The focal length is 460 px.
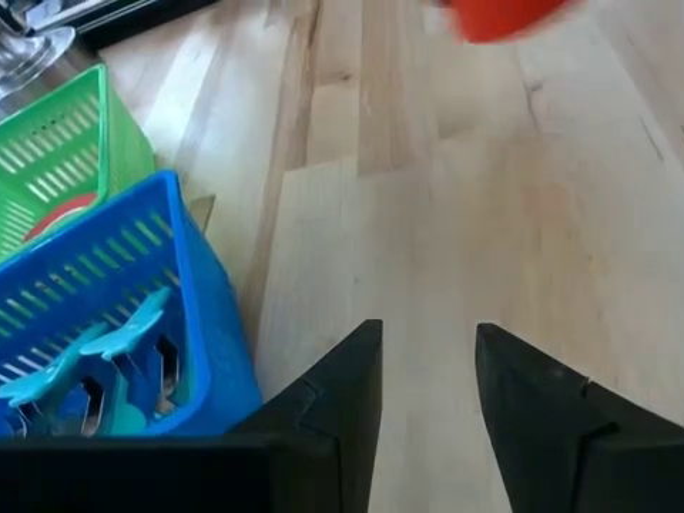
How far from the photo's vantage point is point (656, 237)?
154mm

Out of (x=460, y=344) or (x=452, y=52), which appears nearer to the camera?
(x=460, y=344)

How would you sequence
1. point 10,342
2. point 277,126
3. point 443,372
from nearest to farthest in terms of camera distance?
point 443,372 < point 10,342 < point 277,126

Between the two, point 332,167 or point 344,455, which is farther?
point 332,167

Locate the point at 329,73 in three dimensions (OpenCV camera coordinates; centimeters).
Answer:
(-0.7, -12.1, 30.8)

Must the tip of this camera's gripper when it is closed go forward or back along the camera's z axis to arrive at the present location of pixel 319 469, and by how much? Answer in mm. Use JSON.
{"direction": "back", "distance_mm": 56}

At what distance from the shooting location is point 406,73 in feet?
0.902

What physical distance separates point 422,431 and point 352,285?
2.72 inches

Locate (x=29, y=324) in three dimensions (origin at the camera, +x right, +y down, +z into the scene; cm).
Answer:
(-13.5, 3.0, 21.3)

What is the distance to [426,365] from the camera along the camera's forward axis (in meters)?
0.164

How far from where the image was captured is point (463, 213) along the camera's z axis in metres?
0.196

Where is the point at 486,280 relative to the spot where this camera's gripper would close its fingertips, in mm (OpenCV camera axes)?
(35, -11, 65)

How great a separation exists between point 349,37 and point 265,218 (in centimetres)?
16.5

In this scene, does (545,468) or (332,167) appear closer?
(545,468)

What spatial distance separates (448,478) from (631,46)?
0.220m

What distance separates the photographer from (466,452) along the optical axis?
0.141 m

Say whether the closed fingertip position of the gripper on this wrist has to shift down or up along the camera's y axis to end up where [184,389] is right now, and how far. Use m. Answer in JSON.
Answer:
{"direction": "down", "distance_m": 0.032}

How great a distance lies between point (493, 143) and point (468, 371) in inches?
4.45

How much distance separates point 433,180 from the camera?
214mm

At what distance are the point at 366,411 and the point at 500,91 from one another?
20.5cm

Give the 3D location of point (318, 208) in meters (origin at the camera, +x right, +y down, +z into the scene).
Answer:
(-0.011, -0.024, 0.234)

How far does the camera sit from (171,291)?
0.208 meters

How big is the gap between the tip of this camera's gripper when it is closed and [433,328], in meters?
0.065

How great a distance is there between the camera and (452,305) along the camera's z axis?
0.566 ft

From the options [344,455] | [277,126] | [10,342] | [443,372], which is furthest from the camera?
[277,126]

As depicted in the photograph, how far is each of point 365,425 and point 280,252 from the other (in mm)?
154

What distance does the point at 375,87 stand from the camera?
0.915 feet
